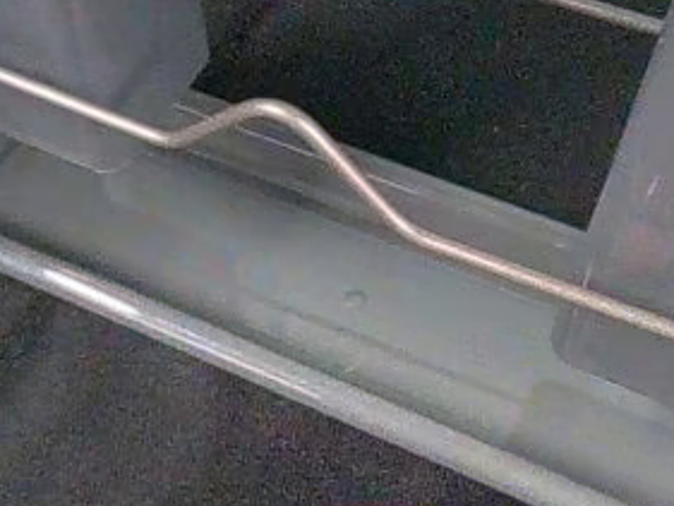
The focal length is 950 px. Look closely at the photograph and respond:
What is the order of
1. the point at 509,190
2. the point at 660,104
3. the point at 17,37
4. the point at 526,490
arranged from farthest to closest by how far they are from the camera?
the point at 509,190 > the point at 526,490 > the point at 17,37 > the point at 660,104

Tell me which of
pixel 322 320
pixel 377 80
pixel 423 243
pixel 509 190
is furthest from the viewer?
pixel 377 80

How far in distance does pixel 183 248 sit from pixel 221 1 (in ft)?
0.309

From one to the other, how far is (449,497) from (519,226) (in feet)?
0.218

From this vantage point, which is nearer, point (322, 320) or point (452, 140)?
point (322, 320)

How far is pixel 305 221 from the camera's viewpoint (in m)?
0.235

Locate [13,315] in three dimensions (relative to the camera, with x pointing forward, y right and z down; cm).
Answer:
(22.5, -7.8, 1.5)

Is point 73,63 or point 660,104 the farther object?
point 73,63

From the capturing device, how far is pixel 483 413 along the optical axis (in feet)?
0.688

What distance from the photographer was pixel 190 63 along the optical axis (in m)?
0.206

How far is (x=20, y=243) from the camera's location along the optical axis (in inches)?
9.02

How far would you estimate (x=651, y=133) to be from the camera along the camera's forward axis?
12.5 centimetres

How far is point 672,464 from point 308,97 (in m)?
0.138

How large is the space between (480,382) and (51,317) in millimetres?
103

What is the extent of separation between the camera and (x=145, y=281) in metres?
0.225

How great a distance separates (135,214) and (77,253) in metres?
0.017

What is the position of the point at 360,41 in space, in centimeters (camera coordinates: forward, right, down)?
(28.2, 0.7, -6.2)

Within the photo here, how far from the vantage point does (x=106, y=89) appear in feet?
0.590

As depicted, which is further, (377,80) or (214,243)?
(377,80)

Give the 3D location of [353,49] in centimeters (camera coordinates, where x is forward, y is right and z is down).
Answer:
(28.0, 0.5, -6.0)

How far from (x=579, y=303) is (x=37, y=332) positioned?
0.445ft

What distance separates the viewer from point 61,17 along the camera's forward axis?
0.535 ft

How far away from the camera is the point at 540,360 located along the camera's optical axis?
216mm
